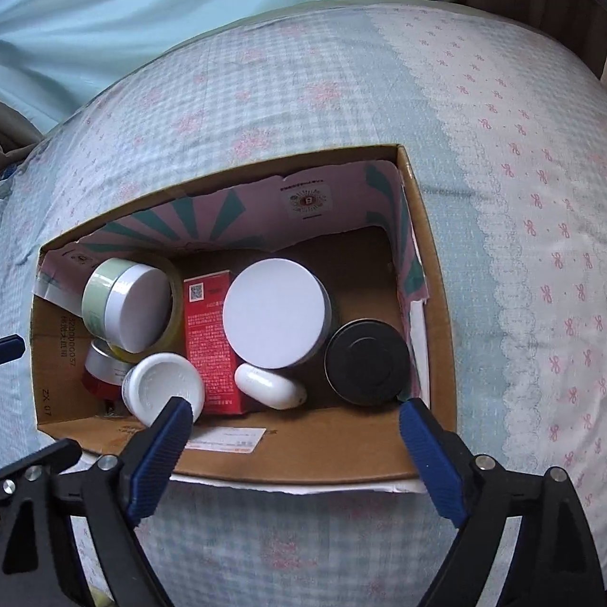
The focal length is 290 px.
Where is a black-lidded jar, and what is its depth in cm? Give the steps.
Position in the image: (366, 362)
Opposite edges: (367, 319), (367, 407)
Size in the image = 407 - 319 = 88 px
True size ~ 5.3 cm
Distance = focal length * true size / size in the image = 290 * 5.3 / 88 = 17.5 cm
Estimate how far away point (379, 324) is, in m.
0.168
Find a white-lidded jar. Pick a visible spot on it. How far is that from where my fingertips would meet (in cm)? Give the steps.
Where the fingertips would meet: at (295, 404), depth ~ 12.9 cm
White-lidded jar: at (273, 312), depth ~ 17.4 cm
Ahead = object depth - fingertip depth = 17.4 - 12.9 = 4.5 cm
Right of the fingertips ~ -1.3 cm
Down from the fingertips ~ -4.4 cm
Distance = sqrt(ahead**2 + right**2 + down**2) = sqrt(4.5**2 + (-1.3)**2 + (-4.4)**2) = 6.4 cm
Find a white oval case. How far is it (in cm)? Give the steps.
Position in the image: (269, 386)
Opposite edges: (234, 374), (304, 403)
Size in the image = sqrt((304 - 234)**2 + (403 - 374)**2) = 76 px
True size ~ 4.9 cm
Distance = focal length * true size / size in the image = 290 * 4.9 / 76 = 18.7 cm
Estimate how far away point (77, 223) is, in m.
0.316
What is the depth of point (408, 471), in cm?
10.9
